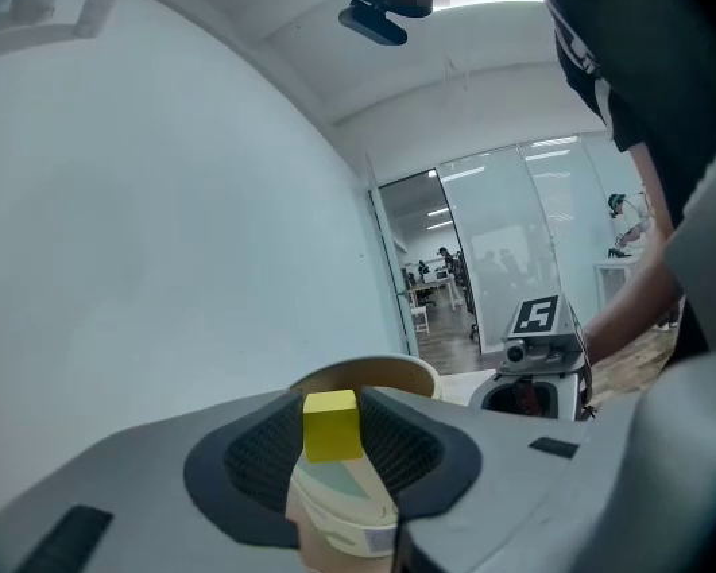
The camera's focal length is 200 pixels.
- Which object lies further away from the lens, the bucket at pixel (366, 374) or the yellow block at pixel (333, 424)?
- The bucket.
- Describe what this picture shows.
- A gripper holds a small yellow block near a round container in a white room, with a person holding another device on the right and an office visible through an open doorway.
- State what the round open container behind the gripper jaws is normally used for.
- Holding things
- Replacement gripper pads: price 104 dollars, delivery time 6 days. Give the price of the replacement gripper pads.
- 104 dollars
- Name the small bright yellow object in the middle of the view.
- A block
